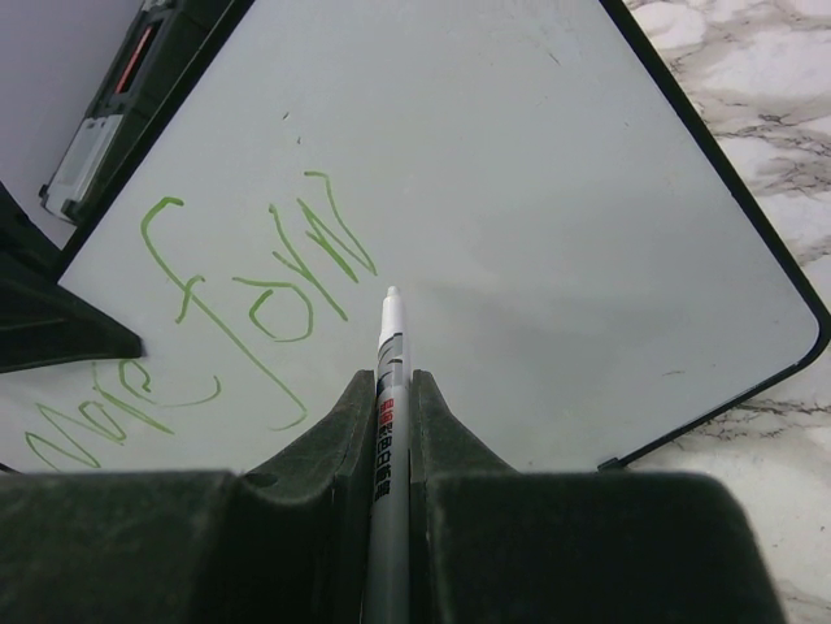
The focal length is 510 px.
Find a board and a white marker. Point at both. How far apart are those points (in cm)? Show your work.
Board: pixel (503, 161), depth ~ 21.1 cm
White marker: pixel (394, 382), depth ~ 13.0 cm
Gap in the image plane ~ 9.0 cm
Depth gap = 21.1 - 13.0 = 8.1 cm
Distance = sqrt(gap in the image plane**2 + depth gap**2) = sqrt(9.0**2 + 8.1**2) = 12.1 cm
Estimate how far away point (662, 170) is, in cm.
21.1
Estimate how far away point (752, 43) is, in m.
0.373
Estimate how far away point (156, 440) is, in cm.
30.6
